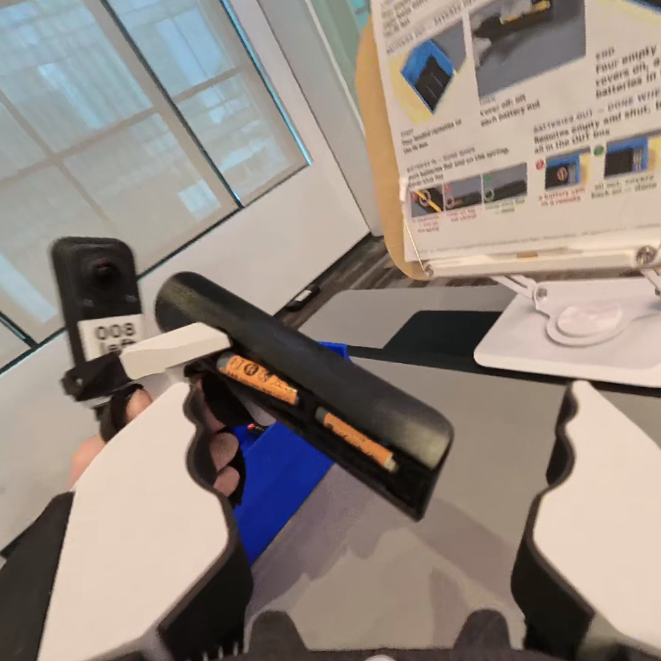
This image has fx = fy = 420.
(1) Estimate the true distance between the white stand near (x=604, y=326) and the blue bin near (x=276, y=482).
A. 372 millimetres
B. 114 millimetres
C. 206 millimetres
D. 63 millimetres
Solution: A.
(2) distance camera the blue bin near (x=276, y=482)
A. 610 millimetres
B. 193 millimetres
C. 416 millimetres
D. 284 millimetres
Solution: C.
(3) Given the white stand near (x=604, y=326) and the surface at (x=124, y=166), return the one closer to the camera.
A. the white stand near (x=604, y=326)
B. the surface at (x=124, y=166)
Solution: A.
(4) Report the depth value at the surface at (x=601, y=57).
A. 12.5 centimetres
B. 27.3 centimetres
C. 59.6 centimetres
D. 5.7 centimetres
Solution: B.
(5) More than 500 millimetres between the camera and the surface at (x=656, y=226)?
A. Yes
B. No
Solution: B.
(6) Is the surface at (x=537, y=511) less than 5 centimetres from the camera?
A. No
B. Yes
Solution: A.
